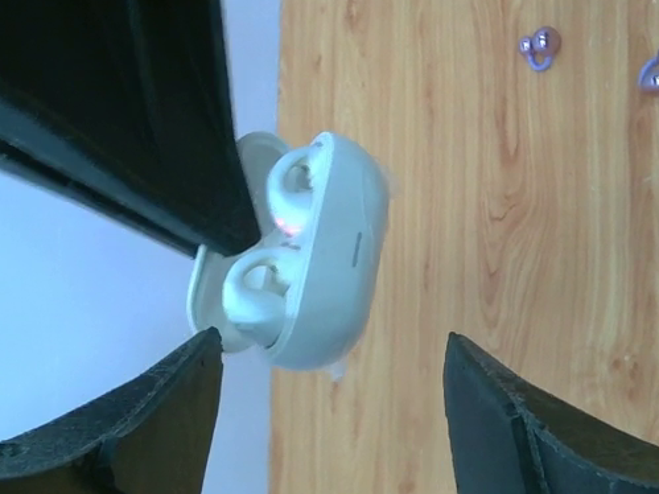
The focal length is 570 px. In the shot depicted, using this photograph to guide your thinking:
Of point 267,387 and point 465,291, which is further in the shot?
point 267,387

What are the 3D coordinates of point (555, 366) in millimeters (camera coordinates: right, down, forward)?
(148, 78, 367)

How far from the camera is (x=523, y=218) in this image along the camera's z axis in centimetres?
39.6

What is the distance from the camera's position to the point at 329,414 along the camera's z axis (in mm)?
573

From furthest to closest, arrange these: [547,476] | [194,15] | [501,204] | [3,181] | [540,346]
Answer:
[3,181] → [501,204] → [540,346] → [194,15] → [547,476]

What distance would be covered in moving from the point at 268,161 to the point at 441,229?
1.013 feet

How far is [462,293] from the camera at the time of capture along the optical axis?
43.8 cm

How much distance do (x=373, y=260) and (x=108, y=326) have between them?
494mm

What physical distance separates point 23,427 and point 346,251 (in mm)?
513

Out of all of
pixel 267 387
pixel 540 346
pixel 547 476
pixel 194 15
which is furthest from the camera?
pixel 267 387

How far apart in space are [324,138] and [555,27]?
0.294 m

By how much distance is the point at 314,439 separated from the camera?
59.1 centimetres

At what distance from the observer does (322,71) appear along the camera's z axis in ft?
2.045

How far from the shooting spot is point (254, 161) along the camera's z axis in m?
0.169

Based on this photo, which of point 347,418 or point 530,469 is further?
point 347,418

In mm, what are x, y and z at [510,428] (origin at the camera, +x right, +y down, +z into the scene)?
(29, 30, 91)

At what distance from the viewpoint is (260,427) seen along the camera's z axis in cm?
66.9

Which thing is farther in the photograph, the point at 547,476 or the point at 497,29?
the point at 497,29

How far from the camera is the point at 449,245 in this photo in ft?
1.484

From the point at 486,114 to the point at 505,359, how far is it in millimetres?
182

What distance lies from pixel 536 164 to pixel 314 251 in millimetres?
288

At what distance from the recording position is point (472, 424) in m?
0.114

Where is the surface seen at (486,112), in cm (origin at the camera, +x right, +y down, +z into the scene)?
(11.8, -10.0, 43.1)
